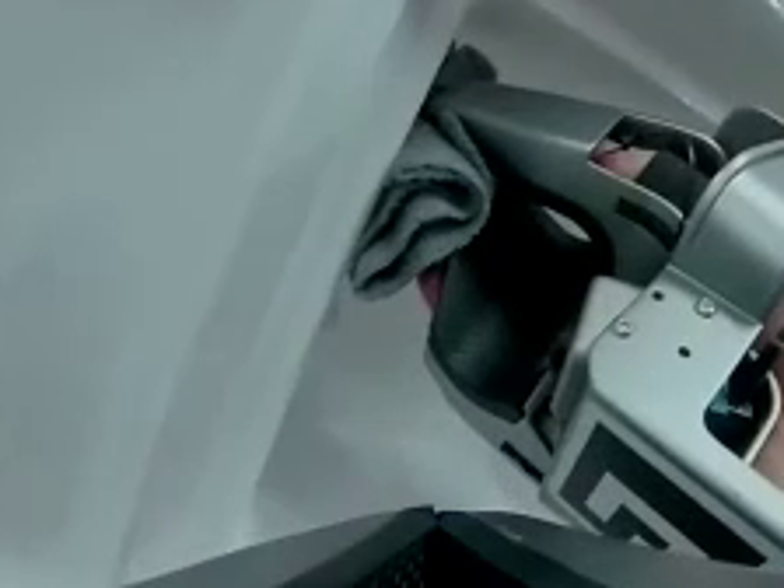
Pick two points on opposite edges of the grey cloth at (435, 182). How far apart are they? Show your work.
Physical size ≈ 3.6 cm
Edge pixels: (392, 161), (489, 209)
Size in pixels = √((489 − 392)² + (209 − 161)²) = 108 px
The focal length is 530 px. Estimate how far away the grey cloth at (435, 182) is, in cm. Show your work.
Depth = focal length × physical size / size in pixels = 530 × 3.6 / 108 = 17.7 cm
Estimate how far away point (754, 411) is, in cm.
11.5
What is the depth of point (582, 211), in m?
0.161
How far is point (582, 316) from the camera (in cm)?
12.6
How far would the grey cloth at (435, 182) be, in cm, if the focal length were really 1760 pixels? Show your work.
Depth = focal length × physical size / size in pixels = 1760 × 3.6 / 108 = 58.7 cm
